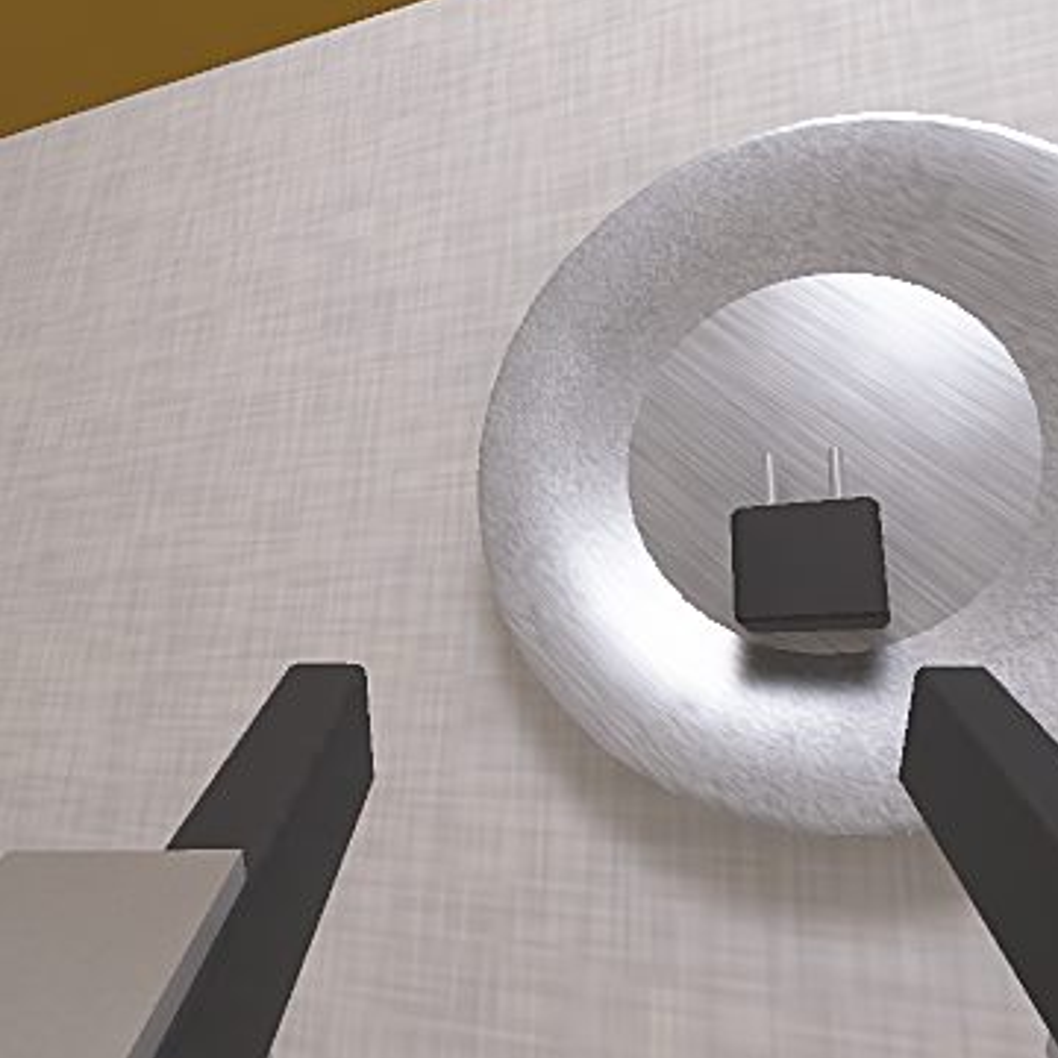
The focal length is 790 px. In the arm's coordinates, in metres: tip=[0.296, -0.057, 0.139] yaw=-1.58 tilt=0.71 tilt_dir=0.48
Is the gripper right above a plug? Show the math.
Plug: pixel (809, 559)
Spot straight below the gripper: (760, 731)
Offset right in the image ≈ 0.018 m
Offset up in the image ≈ 0.044 m
Image right, in the arm's axes = (cos(yaw), sin(yaw)) = (cos(-1.58), sin(-1.58)) = (-0.009, -1.000)
Image up, in the arm's axes = (-sin(yaw), cos(yaw)) = (1.000, -0.009)
Move = offset right · image right + offset up · image up = 0.018 · (-0.009, -1.000) + 0.044 · (1.000, -0.009) = (0.044, -0.018) m
New position = tip + move = (0.296, -0.057) + (0.044, -0.018) = (0.340, -0.075) m
Length of the move = √(0.044² + (-0.018)²) = 0.048 m
Lined up (within 0.02 m)? 0.048 ≥ 0.02, so no
